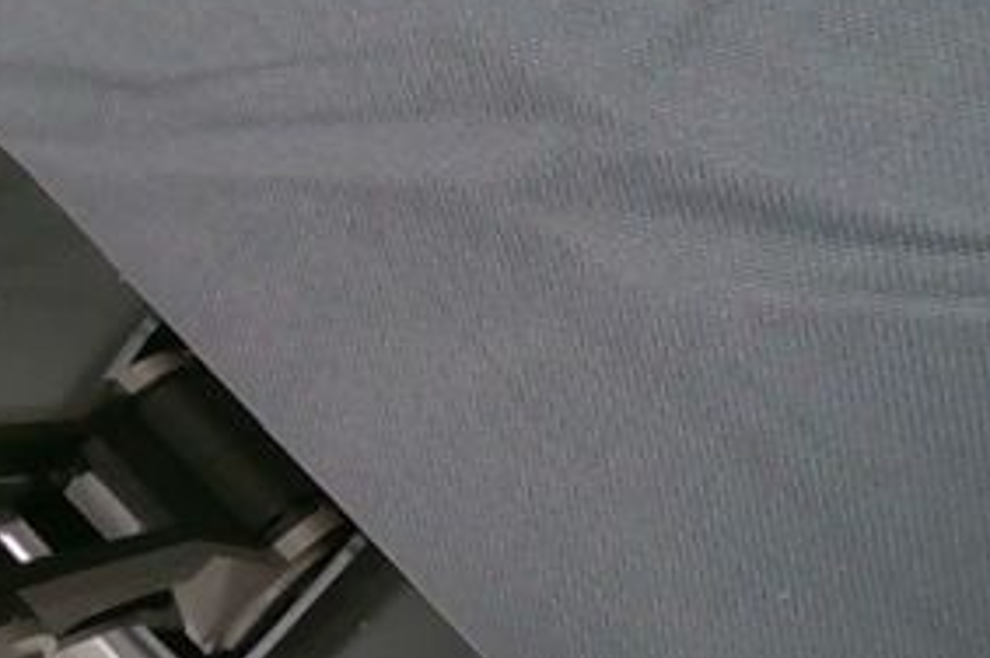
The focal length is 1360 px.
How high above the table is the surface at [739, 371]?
About 0.0 inches

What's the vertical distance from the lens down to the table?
About 6.9 inches

